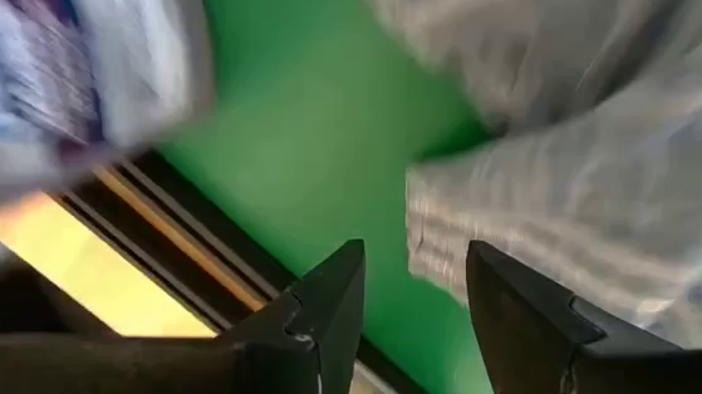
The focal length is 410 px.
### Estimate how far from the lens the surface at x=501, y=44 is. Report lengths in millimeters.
168 millimeters

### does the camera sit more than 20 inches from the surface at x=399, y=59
no

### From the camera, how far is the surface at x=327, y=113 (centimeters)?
21.0 centimeters

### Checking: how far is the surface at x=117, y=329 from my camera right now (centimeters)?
35.5 centimeters

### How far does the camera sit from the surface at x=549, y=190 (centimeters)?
19.0 centimeters

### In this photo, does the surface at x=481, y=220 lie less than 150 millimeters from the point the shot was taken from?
no

